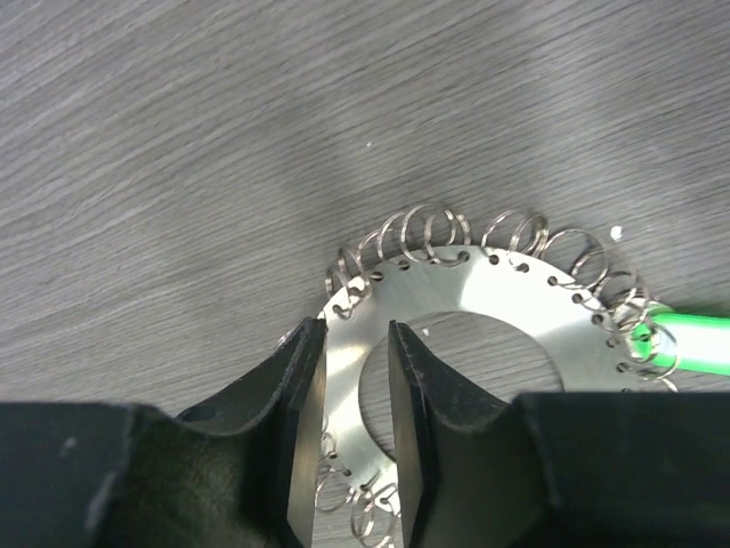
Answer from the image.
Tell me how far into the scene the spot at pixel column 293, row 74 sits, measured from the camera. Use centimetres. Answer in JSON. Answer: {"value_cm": 16.4}
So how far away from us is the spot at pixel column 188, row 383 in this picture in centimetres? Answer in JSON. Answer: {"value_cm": 21.4}
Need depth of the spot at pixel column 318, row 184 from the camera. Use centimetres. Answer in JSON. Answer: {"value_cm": 17.5}
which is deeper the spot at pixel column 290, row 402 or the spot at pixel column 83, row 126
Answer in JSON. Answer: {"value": "spot at pixel column 83, row 126"}
